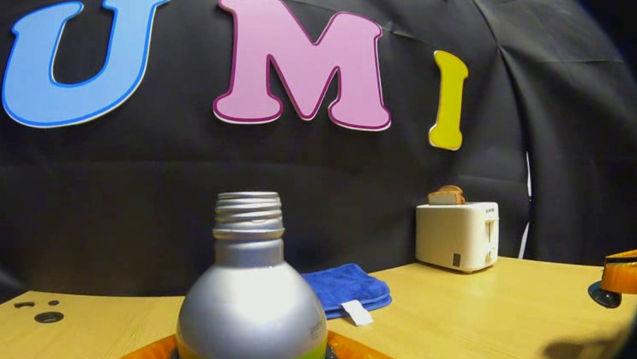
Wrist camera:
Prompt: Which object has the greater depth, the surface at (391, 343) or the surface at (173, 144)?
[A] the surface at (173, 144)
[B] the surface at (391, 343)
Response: A

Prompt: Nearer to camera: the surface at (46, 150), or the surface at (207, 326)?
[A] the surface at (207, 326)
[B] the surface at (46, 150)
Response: A

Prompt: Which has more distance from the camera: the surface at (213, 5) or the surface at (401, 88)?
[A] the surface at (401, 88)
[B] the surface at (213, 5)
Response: A

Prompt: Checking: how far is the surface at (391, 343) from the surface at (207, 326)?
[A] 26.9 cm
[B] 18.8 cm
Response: A

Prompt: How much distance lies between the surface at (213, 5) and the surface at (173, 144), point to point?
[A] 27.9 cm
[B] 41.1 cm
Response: A

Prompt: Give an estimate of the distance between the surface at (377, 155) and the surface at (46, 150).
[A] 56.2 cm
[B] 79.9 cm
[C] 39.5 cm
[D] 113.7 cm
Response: A

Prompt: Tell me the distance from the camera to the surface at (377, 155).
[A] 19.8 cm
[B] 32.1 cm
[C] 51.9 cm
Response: C

